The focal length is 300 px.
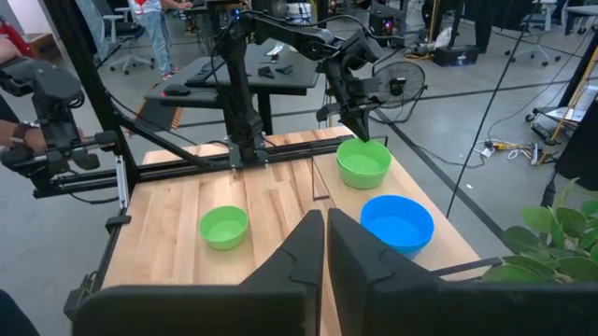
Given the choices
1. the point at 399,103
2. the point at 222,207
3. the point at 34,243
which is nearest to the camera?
the point at 222,207

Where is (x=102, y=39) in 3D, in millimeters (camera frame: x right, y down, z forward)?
(-2644, -1771, 4083)

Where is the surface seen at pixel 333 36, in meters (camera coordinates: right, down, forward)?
(0.083, -0.300, 0.683)

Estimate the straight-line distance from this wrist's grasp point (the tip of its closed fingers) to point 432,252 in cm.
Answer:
48.3

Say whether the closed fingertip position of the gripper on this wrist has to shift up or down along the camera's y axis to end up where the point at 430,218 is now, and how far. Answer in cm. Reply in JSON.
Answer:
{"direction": "down", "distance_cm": 6.6}

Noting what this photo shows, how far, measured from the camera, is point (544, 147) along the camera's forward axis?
2.46 meters

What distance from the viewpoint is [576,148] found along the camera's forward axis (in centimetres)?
204.5

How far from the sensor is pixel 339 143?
1.07 metres

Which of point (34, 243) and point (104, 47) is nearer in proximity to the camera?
point (34, 243)

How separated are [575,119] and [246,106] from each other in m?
2.81

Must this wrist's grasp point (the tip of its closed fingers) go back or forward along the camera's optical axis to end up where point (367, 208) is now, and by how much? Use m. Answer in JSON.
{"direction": "forward", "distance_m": 0.439}

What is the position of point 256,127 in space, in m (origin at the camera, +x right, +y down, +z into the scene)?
(-0.122, -0.129, 0.925)

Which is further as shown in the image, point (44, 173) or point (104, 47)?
point (104, 47)

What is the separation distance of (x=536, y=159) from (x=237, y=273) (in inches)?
102.88

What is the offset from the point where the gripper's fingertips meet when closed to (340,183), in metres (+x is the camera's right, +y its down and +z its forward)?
(0.087, 0.012, 0.568)

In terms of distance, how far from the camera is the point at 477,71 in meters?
3.92

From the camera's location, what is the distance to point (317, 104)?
331.4cm

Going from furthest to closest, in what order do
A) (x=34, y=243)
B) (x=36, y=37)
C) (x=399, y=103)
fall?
(x=36, y=37) → (x=399, y=103) → (x=34, y=243)

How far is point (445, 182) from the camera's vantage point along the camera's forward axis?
2.15m

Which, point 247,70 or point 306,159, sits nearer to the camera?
point 306,159

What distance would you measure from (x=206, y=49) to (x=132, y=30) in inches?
41.05

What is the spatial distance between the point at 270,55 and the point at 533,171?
213.7 centimetres

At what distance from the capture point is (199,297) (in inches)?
1.36

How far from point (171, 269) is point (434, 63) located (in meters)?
4.49

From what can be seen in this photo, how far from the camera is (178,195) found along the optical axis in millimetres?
877

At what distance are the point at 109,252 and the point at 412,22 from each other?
211.71 inches

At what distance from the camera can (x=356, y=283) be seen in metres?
0.07
